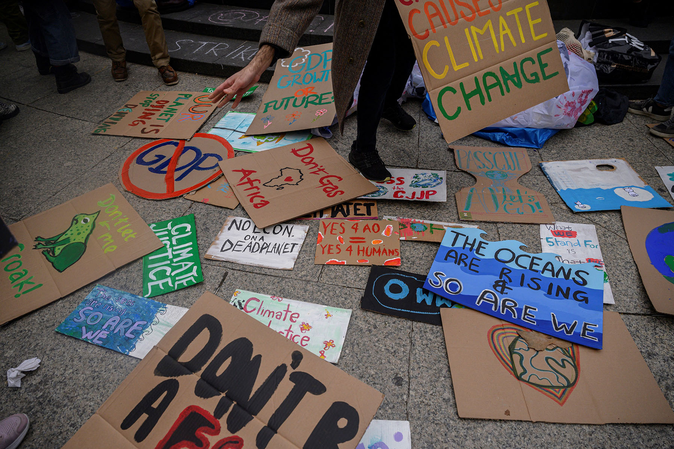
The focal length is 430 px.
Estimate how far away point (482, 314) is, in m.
1.367
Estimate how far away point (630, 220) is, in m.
1.653
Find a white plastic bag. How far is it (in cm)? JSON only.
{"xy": [562, 102], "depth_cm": 204.4}
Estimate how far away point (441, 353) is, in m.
1.323
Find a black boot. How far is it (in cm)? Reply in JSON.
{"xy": [369, 164], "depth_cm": 184.2}
